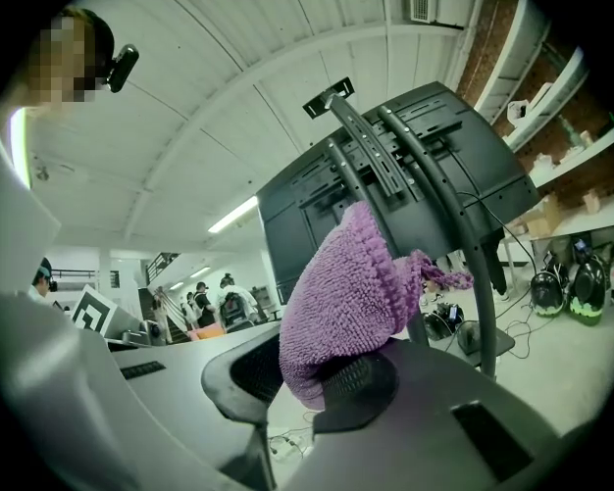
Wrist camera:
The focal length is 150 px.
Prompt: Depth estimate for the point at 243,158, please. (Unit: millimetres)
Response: 1817 millimetres.

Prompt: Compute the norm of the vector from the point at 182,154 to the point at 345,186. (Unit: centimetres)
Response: 204.5 centimetres.

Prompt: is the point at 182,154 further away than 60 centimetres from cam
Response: Yes.

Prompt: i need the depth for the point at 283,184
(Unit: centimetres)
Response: 74.1 centimetres.

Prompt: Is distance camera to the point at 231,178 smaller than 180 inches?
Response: Yes.

